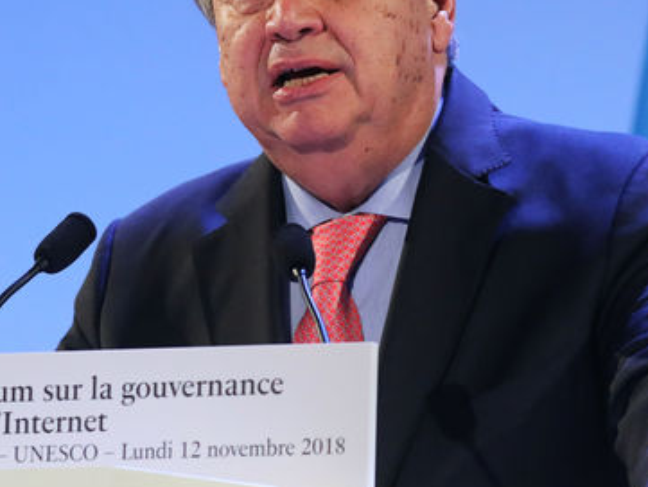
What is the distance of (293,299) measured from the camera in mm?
5087

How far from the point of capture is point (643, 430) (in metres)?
4.19

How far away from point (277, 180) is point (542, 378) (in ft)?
2.89

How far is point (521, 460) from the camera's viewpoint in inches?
183

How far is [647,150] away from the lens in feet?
16.7

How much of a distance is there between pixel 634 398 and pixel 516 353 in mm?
482

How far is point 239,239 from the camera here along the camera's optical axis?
17.4 ft

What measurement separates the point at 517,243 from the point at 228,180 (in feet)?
2.88

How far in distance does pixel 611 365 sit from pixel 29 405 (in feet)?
4.82

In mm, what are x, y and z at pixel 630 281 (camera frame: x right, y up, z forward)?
(393, -48, 4743)

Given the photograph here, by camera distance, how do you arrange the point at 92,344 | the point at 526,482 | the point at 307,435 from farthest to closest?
the point at 92,344, the point at 526,482, the point at 307,435

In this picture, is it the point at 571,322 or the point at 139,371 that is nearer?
the point at 139,371

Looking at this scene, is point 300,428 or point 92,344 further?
point 92,344

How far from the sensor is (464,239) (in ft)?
16.2

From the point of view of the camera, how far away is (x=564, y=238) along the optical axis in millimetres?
4854

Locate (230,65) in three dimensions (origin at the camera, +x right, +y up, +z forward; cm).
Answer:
(-13, 25, 527)

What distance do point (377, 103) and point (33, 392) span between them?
187cm

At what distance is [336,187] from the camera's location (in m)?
5.33

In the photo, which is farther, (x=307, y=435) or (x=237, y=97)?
(x=237, y=97)

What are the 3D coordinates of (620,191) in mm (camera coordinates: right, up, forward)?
(395, 70, 4945)

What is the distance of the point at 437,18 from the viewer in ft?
17.8

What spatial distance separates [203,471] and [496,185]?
1.80 metres

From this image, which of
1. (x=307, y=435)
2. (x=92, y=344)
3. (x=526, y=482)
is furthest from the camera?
(x=92, y=344)
